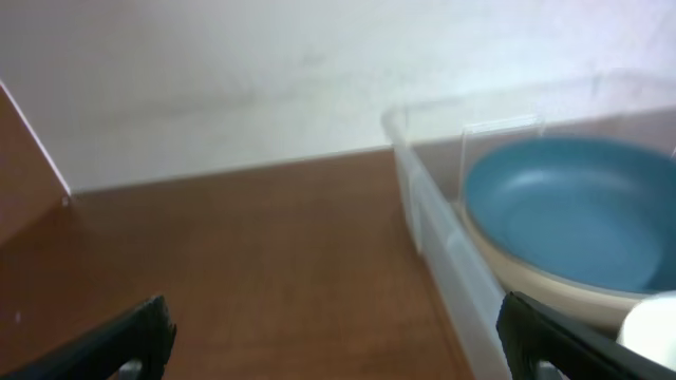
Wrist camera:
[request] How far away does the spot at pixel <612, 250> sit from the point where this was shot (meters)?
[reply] Approximately 0.298m
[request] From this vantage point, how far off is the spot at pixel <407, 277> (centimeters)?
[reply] Approximately 34.5cm
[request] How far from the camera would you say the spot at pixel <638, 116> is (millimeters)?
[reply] Approximately 586mm
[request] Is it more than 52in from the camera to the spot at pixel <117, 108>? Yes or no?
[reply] No
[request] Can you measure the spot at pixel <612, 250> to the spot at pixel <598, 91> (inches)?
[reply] Approximately 16.2in
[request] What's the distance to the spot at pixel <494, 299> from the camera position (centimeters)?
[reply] Approximately 15.4cm
